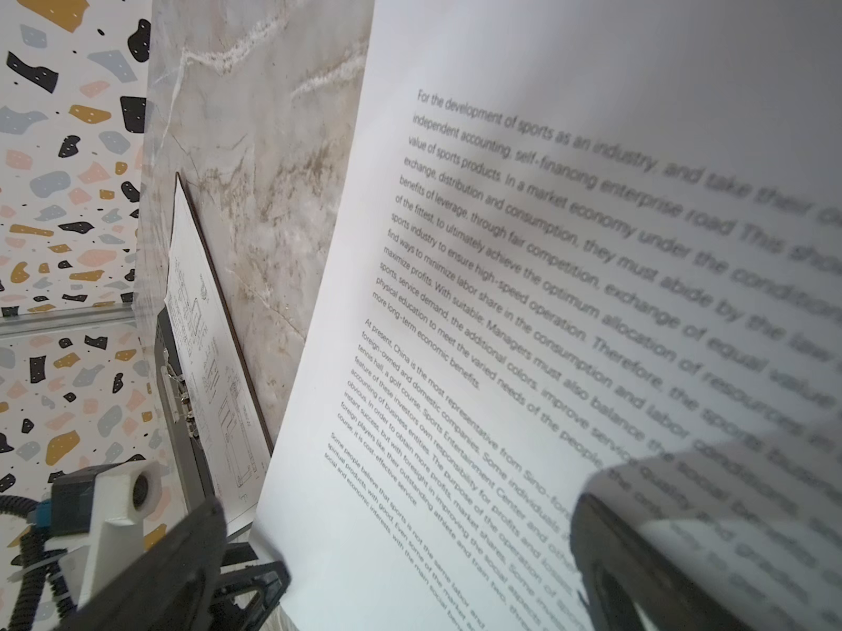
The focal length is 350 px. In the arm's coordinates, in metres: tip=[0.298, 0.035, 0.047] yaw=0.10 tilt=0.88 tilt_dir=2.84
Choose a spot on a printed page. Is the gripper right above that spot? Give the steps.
Printed page: pixel (227, 417)
Where the gripper would land: (479, 458)
Gap right in the image ≈ -0.278 m
Gap up in the image ≈ -0.080 m (measured parallel to the ground, though from here the point appears above the landing spot)
Image right, in the arm's axes = (cos(yaw), sin(yaw)) = (cos(0.10), sin(0.10)) = (0.995, 0.100)
Image up, in the arm's axes = (-sin(yaw), cos(yaw)) = (-0.100, 0.995)
Move = gap right * image right + gap up * image up = -0.278 * (0.995, 0.100) + (-0.080) * (-0.100, 0.995) = (-0.269, -0.107) m
Goal = tip + move = (0.298, 0.035) + (-0.269, -0.107) = (0.029, -0.072) m
Distance to move = sqrt((-0.269)^2 + (-0.107)^2) = 0.289 m
Lined up (within 0.02 m)? 0.289 >= 0.02, so no
